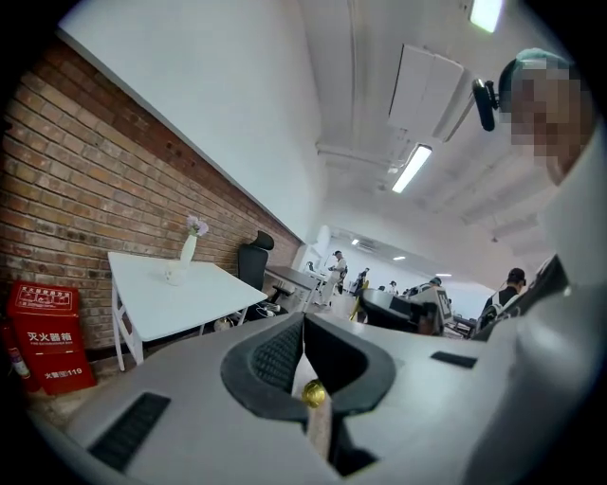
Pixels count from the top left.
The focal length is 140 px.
How far off is the surface at column 401, row 299 from whoever took this picture?
Answer:
0.17 m
Give the depth of the surface at column 339, row 214 relative to the camera.
Answer:
3.70 m
The surface at column 407, row 206 or the surface at column 219, row 323, farther from camera?
Answer:
the surface at column 407, row 206
Which is the more faraway one, the surface at column 191, row 278 or the surface at column 315, row 141?
Answer:
the surface at column 315, row 141
If I'm looking through this camera, how far away is the surface at column 396, row 183?
Answer:
2.26 m
Please give distance of the surface at column 401, row 299 from the surface at column 219, row 323.
Answer:
1.37 m
What's the straight distance from the surface at column 407, row 206 over to the surface at column 339, row 214?
Answer:
1.89 m
